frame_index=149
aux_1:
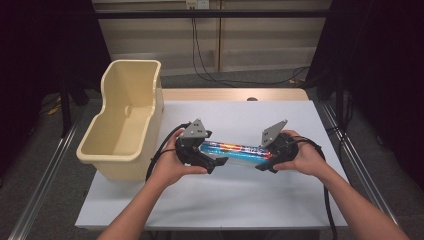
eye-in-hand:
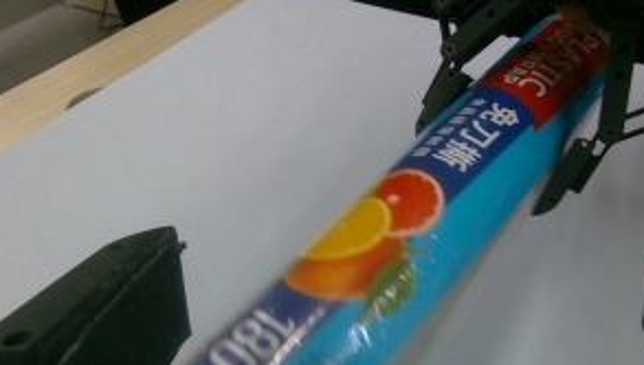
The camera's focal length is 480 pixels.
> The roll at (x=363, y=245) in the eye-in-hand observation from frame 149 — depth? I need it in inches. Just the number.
6.0
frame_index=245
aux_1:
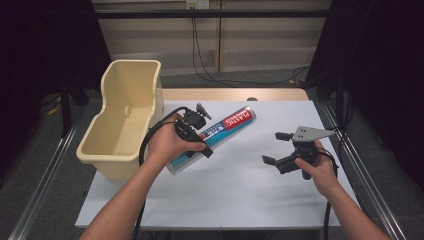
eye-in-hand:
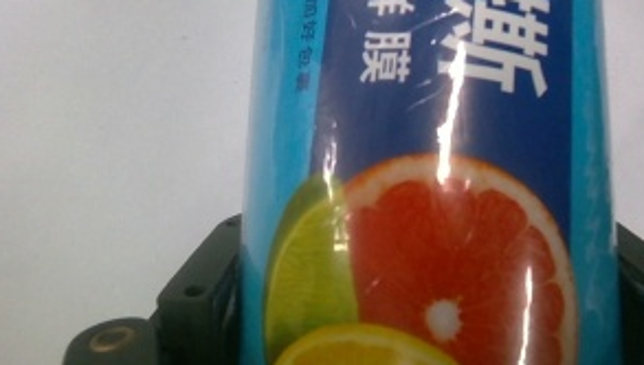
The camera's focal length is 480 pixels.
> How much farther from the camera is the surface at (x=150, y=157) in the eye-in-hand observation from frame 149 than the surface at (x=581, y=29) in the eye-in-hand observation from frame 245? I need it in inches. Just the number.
11.1
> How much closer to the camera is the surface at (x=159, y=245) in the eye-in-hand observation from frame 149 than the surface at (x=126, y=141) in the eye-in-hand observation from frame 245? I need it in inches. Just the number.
5.4
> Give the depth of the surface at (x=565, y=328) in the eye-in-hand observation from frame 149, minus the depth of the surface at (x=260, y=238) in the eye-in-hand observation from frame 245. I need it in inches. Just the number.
6.4
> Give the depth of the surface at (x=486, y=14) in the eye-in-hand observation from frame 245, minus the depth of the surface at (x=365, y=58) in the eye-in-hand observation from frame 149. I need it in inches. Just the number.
-15.1
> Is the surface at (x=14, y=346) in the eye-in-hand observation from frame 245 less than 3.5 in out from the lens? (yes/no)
No
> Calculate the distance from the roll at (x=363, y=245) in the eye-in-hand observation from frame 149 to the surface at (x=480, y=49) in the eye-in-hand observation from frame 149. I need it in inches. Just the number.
4.8
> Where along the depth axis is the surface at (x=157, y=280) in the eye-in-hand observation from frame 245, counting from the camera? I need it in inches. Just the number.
8.3
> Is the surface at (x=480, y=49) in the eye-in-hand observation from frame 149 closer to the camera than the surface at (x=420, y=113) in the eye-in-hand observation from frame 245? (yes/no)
No
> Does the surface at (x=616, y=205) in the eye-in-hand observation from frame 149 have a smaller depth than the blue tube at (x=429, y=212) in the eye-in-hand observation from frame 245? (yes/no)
No
